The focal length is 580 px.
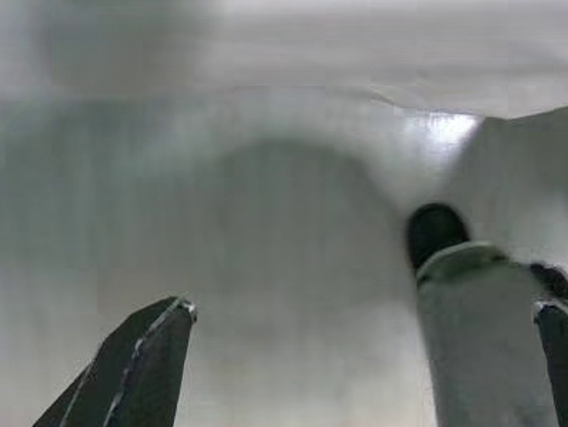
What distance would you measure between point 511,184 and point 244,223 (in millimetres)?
300

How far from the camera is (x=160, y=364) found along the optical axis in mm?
93

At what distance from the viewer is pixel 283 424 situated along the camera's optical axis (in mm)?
712

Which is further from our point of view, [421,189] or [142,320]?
[421,189]

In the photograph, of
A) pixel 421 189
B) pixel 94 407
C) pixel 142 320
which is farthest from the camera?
pixel 421 189

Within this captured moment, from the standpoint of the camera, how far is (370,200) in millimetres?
644

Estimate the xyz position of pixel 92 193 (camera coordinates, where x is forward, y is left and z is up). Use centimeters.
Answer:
(70.7, 22.6, 2.3)

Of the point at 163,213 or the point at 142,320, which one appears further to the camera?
the point at 163,213

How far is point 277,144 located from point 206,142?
8.1cm

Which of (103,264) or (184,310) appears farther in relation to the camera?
(103,264)

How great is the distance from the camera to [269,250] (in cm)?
67.5

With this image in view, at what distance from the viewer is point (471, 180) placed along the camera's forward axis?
0.623 metres

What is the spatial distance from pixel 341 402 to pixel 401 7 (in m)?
0.598

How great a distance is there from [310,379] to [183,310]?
61.5 centimetres

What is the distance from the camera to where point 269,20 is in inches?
7.36

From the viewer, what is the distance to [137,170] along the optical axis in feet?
2.256

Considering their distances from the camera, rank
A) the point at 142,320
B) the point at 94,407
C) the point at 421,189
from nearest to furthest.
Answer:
the point at 94,407, the point at 142,320, the point at 421,189

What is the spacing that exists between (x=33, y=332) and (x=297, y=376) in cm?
35.1

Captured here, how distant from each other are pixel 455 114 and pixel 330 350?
304mm

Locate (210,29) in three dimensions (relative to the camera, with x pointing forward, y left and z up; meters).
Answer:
(0.195, 0.024, 0.060)

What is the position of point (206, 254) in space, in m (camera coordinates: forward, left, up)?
(0.691, 0.091, -0.049)

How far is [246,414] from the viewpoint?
0.719 m

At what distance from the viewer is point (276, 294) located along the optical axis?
0.684 m
